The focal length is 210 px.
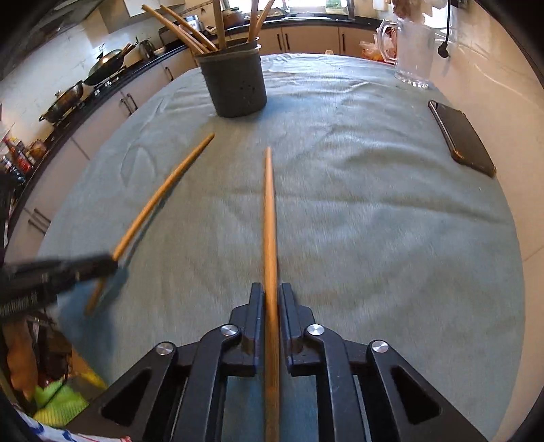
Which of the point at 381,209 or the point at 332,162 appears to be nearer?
the point at 381,209

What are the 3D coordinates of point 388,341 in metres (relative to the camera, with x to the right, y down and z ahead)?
(0.073, 0.065, 0.099)

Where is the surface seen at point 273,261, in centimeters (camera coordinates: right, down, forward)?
(0.3, 1.7, 13.2)

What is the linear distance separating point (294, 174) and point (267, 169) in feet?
0.080

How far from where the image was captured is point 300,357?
0.068m

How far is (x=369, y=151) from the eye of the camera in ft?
0.576

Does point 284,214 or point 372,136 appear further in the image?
point 372,136

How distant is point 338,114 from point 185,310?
10.22 inches

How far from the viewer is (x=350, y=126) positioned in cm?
19.9

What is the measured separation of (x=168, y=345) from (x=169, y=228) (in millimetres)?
123

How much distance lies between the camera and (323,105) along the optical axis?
229 millimetres

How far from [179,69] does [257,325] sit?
169.0cm

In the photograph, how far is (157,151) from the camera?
0.238 meters

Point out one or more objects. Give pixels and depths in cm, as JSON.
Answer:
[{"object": "chopstick", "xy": [270, 211], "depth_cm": 15.4}]

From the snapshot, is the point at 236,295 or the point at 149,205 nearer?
the point at 236,295

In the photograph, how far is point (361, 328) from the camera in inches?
4.22

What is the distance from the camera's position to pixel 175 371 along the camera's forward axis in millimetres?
58

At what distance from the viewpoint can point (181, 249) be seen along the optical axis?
15.5 centimetres
